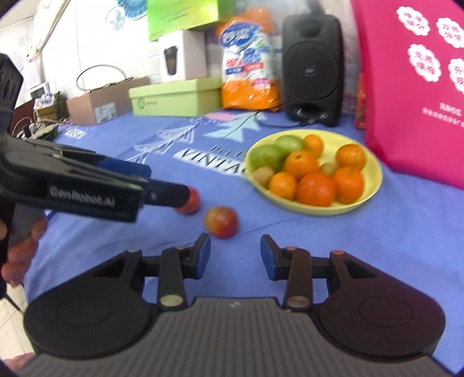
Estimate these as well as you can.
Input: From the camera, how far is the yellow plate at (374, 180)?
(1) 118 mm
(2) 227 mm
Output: (2)
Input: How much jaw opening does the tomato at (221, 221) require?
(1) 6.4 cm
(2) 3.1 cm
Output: (2)
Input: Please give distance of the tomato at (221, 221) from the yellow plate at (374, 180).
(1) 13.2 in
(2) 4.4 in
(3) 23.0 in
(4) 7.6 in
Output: (4)
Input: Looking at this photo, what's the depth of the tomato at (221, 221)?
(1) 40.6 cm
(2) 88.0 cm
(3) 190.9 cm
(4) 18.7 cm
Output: (4)
